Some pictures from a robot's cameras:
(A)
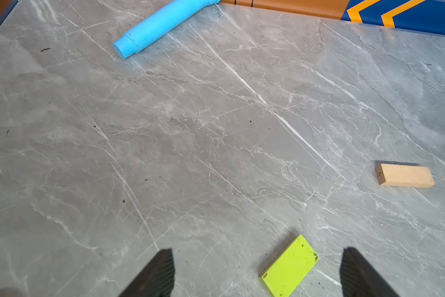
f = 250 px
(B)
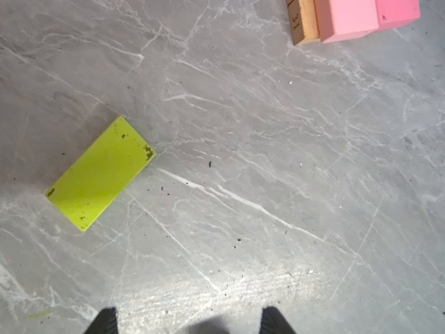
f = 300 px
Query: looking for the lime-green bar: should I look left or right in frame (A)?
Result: Right
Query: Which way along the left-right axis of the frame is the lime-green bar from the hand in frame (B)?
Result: Left
